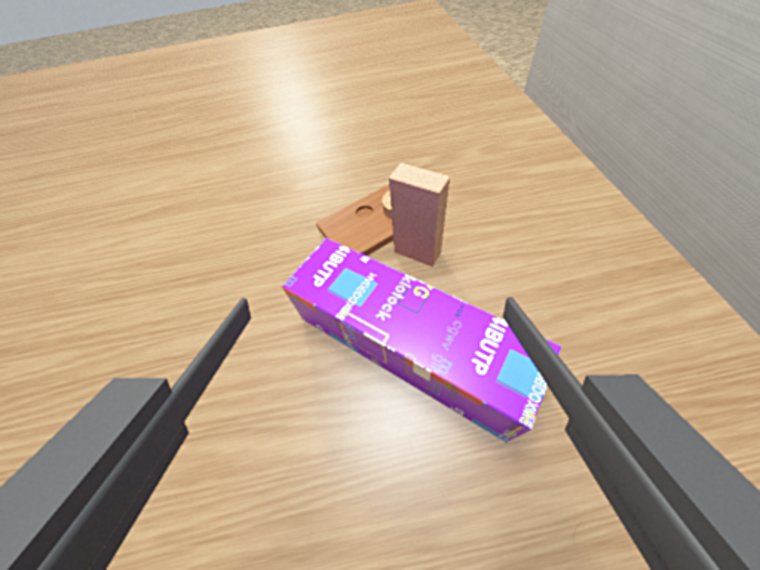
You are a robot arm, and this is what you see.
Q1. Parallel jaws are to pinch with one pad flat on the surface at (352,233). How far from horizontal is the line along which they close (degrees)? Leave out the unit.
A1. 90

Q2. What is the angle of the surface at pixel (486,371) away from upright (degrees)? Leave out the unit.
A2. 90

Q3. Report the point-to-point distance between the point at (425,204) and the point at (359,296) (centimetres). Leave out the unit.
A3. 7.9

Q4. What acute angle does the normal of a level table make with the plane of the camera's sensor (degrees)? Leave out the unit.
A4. 56

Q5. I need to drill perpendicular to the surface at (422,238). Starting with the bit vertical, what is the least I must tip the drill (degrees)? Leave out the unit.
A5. 90

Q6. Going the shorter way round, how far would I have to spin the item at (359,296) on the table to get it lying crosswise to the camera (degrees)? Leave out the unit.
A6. 33

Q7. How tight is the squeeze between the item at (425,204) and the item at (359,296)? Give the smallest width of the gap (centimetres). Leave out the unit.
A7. 4.5

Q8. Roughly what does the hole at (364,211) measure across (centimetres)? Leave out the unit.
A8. 1.7

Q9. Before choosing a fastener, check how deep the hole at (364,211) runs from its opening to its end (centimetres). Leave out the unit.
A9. 0.5

